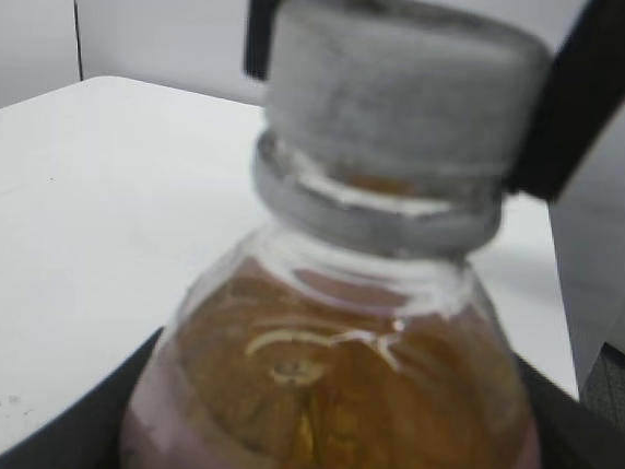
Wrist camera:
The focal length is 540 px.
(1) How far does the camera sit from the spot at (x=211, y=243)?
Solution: Approximately 359mm.
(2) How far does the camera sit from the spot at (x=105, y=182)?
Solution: Approximately 413mm.
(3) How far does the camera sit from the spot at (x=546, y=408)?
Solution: Approximately 83mm.
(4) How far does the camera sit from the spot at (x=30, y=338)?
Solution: Approximately 270mm.
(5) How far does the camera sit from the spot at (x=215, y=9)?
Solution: Approximately 561mm.
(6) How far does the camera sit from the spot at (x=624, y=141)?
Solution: Approximately 494mm.
